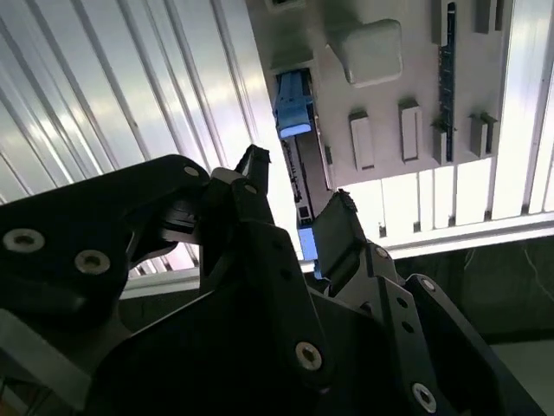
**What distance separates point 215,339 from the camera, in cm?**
6.8cm

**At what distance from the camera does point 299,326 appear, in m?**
0.068m

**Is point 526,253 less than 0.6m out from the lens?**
Nope

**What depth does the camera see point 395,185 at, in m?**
0.378m

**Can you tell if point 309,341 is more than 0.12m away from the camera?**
Nope

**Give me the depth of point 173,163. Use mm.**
105mm

